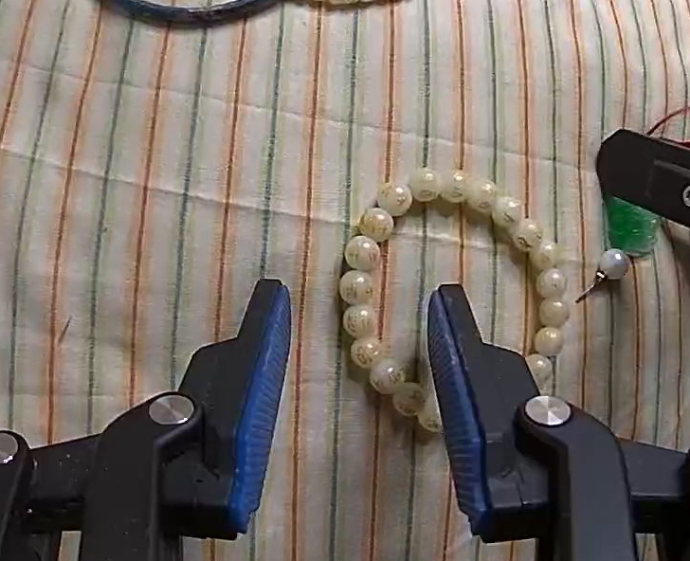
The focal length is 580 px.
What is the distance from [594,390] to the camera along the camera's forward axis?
5.83 inches

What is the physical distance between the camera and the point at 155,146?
126 millimetres

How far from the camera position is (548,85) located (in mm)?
148

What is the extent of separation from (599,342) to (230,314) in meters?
0.096

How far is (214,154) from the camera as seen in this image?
0.423ft

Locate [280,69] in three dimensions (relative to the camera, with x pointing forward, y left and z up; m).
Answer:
(0.133, 0.016, 0.050)

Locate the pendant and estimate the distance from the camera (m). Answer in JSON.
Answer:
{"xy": [628, 226], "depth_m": 0.151}

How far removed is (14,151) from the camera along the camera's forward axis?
11.8 centimetres

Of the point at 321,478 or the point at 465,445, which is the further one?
the point at 321,478

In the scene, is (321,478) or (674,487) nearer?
(674,487)

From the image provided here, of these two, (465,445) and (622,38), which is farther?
(622,38)

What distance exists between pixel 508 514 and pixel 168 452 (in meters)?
0.046

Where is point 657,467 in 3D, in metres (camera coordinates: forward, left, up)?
(0.076, -0.046, -0.030)

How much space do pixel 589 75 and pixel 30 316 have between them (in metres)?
0.160

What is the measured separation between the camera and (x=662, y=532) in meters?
0.073

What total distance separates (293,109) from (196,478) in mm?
89

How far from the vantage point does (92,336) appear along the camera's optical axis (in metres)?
0.122

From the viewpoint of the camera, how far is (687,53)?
0.161 meters

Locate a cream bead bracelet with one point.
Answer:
(480, 197)
